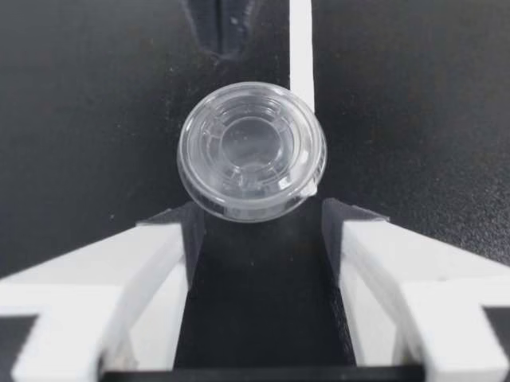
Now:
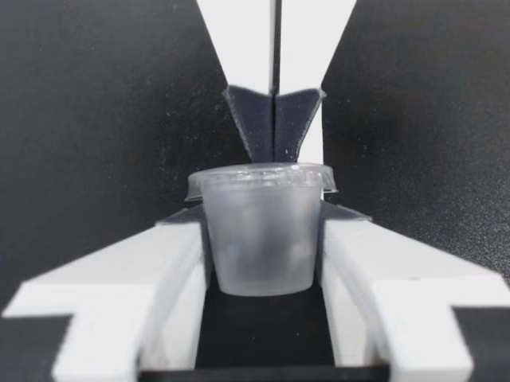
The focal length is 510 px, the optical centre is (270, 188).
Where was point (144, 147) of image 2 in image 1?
[150, 99]
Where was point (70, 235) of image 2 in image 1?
[84, 179]
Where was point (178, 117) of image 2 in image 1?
[181, 72]
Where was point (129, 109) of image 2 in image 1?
[135, 66]
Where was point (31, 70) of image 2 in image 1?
[43, 33]
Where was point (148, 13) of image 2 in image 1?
out of view
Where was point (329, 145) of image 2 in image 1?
[320, 94]
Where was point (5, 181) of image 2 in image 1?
[23, 133]
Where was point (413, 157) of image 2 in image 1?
[397, 103]
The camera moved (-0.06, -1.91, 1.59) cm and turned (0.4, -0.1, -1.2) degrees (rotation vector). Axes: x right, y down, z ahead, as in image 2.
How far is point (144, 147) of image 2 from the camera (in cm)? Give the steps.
In image 1: (150, 99)
Lens distortion: small
With the camera's turn undone = (150, 99) rotated by (-0.4, 0.1, 1.2) degrees = (153, 100)
Parallax in y = 100 - 147 = -47 px
Pixels from centre = 100 - 188 = -88 px
Depth = (focal length × move down - pixels from centre × move ahead) / parallax = (510 × (-1.91) - (-88) × 1.59) / (-47) = (-974.1 - (-139.92)) / (-47) = -834.18 / (-47) = 17.7 cm
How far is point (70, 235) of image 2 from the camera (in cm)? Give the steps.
In image 1: (84, 179)
Lens distortion: small
With the camera's turn undone = (84, 179) rotated by (-0.4, 0.1, 1.2) degrees = (85, 179)
Parallax in y = 179 - 235 = -56 px
Pixels from centre = 179 - 188 = -9 px
Depth = (focal length × move down - pixels from centre × move ahead) / parallax = (510 × (-1.91) - (-9) × 1.59) / (-56) = (-974.1 - (-14.31)) / (-56) = -959.79 / (-56) = 17.1 cm
